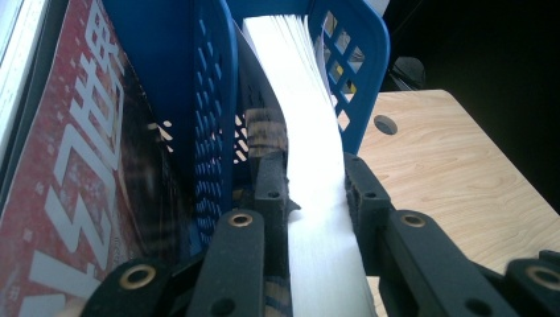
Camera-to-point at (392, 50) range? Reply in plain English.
Approximately 1559 millimeters.

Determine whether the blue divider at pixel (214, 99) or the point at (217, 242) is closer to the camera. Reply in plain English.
The closer one is the point at (217, 242).

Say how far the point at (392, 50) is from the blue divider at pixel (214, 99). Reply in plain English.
About 1645 millimeters.

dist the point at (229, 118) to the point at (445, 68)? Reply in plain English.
Around 1689 millimeters, point to point.

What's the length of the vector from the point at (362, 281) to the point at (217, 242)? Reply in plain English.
Just about 38 millimeters.

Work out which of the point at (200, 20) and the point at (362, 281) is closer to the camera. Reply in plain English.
The point at (362, 281) is closest.

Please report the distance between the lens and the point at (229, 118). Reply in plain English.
Roughly 134 millimeters from the viewpoint.

